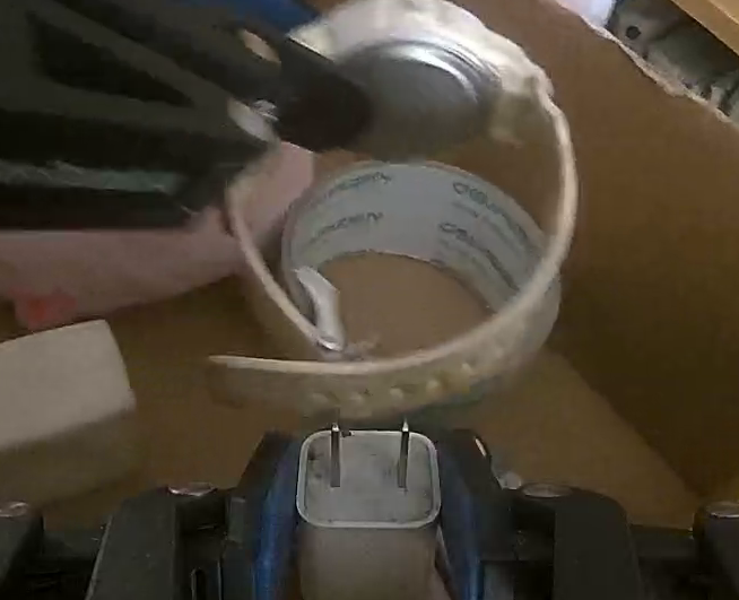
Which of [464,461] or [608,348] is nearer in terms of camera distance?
[464,461]

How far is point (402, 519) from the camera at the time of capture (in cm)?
12.4

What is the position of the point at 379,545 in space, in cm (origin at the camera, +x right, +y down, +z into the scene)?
(0.1, 3.7, 12.3)

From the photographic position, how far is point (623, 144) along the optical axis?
0.216 metres

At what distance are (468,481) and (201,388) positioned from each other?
151mm

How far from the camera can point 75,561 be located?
0.088m

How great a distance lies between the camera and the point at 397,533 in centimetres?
12.3

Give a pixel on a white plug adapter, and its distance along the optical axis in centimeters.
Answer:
(368,519), 12.4 centimeters

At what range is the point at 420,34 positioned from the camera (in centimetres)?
16.3

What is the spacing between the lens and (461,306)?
0.934 feet

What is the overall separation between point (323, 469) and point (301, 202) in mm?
126

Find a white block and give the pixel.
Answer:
(29, 394)

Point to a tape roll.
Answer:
[425, 225]

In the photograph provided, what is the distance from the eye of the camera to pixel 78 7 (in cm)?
9.5

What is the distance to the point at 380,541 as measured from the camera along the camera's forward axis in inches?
4.83

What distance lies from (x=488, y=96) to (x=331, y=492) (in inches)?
3.50

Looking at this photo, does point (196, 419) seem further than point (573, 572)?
Yes

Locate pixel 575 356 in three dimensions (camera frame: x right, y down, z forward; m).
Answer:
(0.067, 0.019, 0.271)

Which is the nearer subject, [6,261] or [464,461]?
[464,461]

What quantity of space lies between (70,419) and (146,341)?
0.062m
